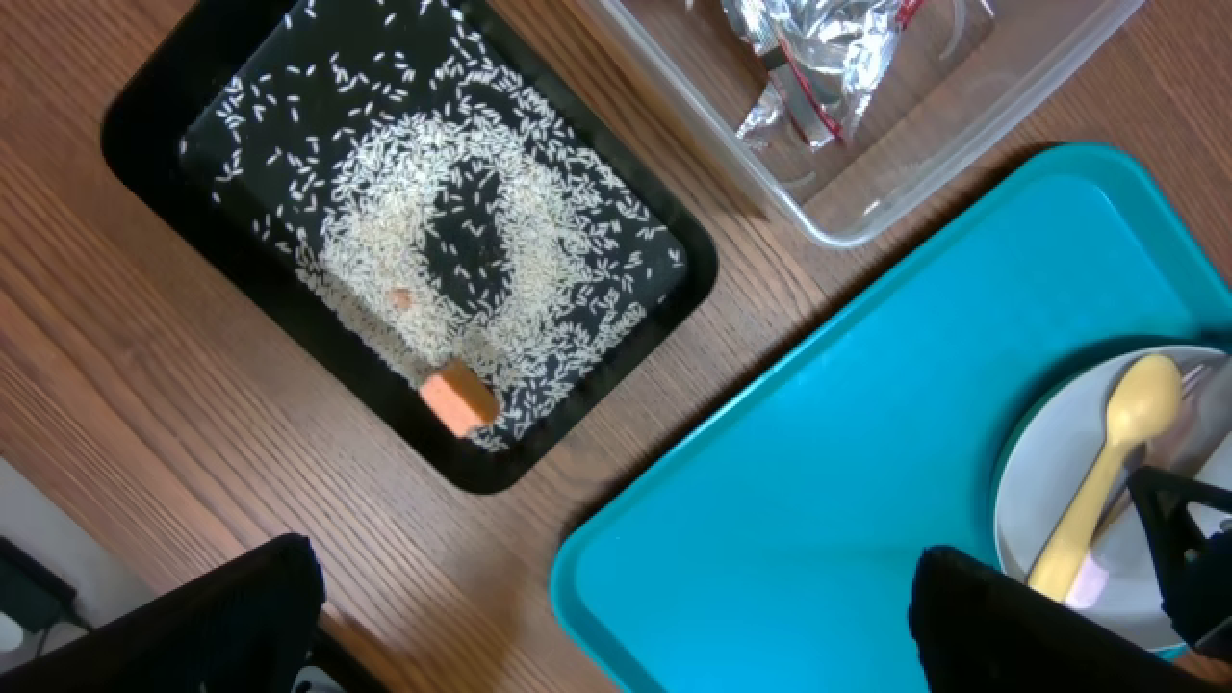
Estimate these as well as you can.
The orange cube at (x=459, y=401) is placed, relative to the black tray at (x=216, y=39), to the right in this shot.
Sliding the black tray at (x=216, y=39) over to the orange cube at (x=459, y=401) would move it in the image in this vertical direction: down.
